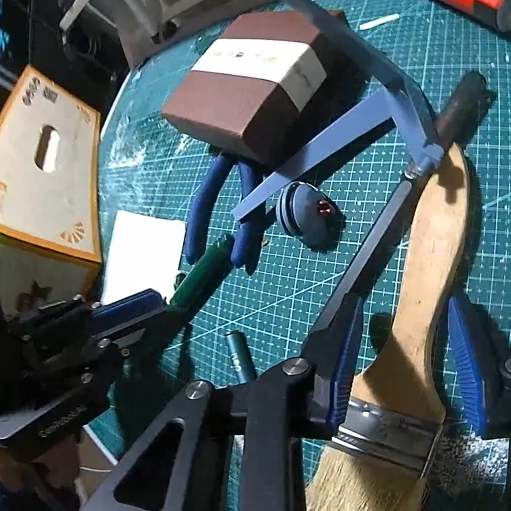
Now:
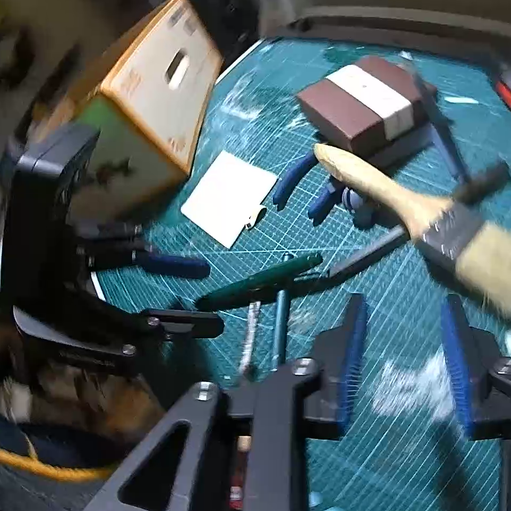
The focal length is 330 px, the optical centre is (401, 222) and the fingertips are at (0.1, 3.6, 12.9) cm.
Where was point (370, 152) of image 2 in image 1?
[282, 132]
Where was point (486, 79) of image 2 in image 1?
out of view
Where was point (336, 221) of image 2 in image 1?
[275, 255]
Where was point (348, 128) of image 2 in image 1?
[237, 121]
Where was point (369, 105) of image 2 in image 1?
[253, 75]
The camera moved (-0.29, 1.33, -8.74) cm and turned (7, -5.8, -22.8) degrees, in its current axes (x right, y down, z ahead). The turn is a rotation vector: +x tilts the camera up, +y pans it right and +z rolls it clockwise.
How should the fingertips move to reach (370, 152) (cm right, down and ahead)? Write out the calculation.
Same point in image 1: (282, 132)
Lens distortion: too large to triangulate
Depth ≈ 24.1 cm
Right of the camera = (x − centre x) × depth ÷ focal length = (370 − 401) × 24.1 ÷ 330 = -2.3 cm
Down from the camera = (y − centre y) × depth ÷ focal length = (152 − 222) × 24.1 ÷ 330 = -5.1 cm
Offset = (right, down, depth) − fingertips = (-2.3, -5.1, 24.1) − (0.1, 3.6, 12.9) = (-2.4, -8.7, 11.2) cm
Would closing now pinch that exact spot? no
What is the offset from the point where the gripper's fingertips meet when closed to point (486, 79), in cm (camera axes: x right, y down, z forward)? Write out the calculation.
Same point in image 1: out of view, so can't triangulate
Depth ≈ 28.9 cm
Right of the camera ≈ 8.2 cm
Down from the camera ≈ -13.7 cm
Offset = (right, down, depth) − fingertips = (8.2, -13.7, 28.9) − (0.1, 3.6, 12.9) = (8.1, -17.3, 16.0) cm
Would closing now pinch that exact spot? no
